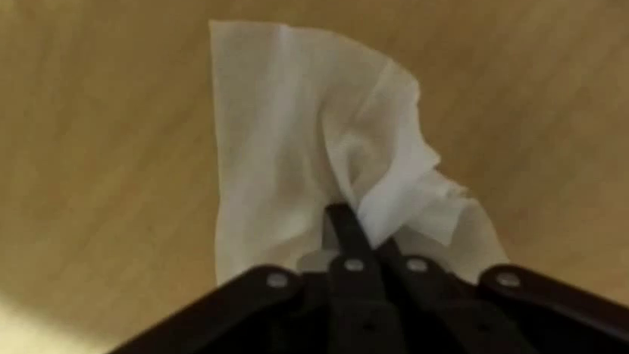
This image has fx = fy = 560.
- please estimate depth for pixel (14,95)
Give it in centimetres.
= 20.2
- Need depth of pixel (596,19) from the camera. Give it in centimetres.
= 14.1
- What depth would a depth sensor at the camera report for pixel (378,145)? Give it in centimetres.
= 15.5
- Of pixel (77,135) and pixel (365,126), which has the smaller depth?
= pixel (365,126)
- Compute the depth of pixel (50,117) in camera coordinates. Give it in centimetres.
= 20.1
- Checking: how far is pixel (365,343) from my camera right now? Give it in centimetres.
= 9.4
